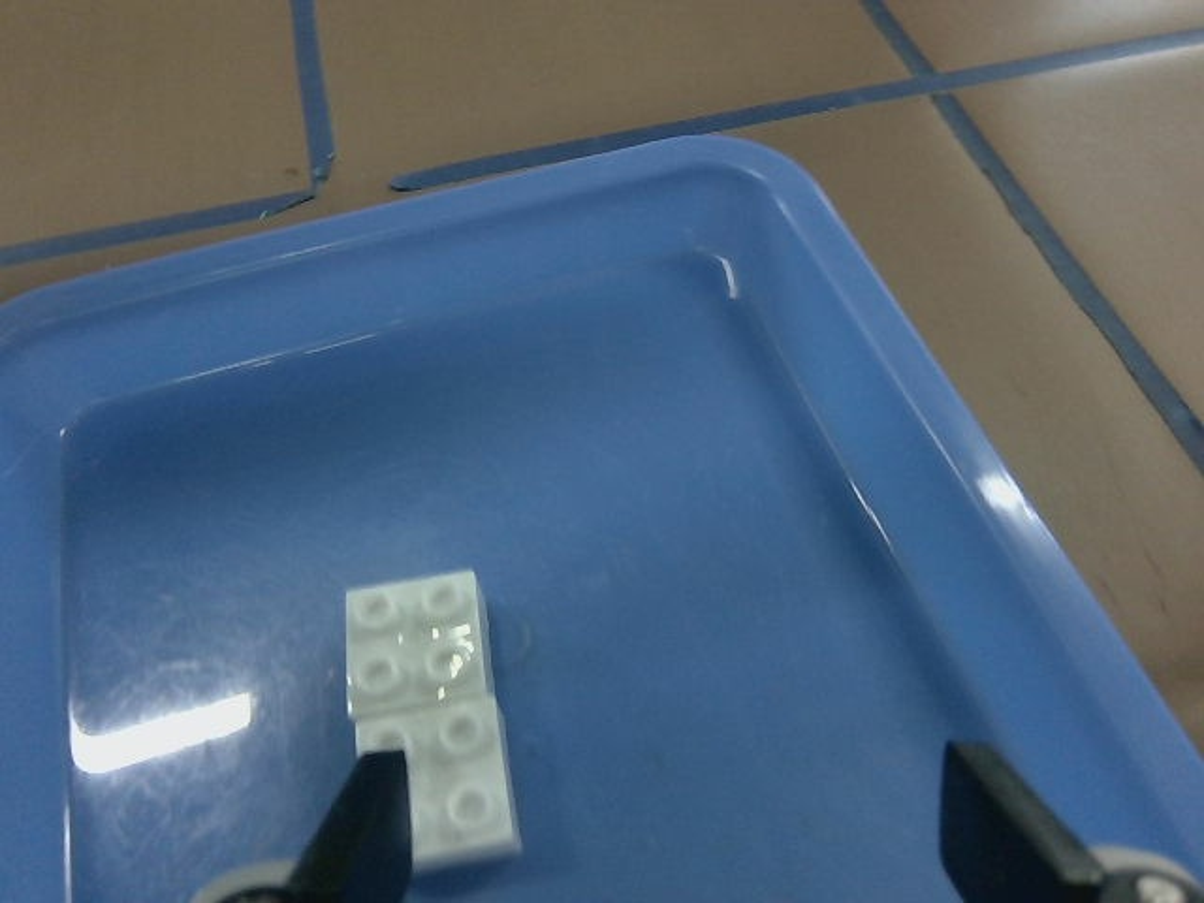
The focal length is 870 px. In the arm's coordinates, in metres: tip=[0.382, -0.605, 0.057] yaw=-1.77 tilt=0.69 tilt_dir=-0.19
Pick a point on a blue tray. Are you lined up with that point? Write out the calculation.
Blue tray: pixel (625, 384)
Going straight down, the gripper lands at: (661, 829)
Gap right in the picture ≈ -0.007 m
Gap up in the picture ≈ 0.128 m
Picture right, in the arm's axes = (cos(yaw), sin(yaw)) = (cos(-1.77), sin(-1.77)) = (-0.198, -0.980)
Picture up, in the arm's axes = (-sin(yaw), cos(yaw)) = (0.980, -0.198)
Move = gap right · picture right + gap up · picture up = -0.007 · (-0.198, -0.980) + 0.128 · (0.980, -0.198) = (0.127, -0.018) m
Goal = tip + move = (0.382, -0.605) + (0.127, -0.018) = (0.509, -0.623) m
Distance to move = √(0.127² + (-0.018)²) = 0.128 m
Lined up (within 0.02 m)? 0.128 ≥ 0.02, so no
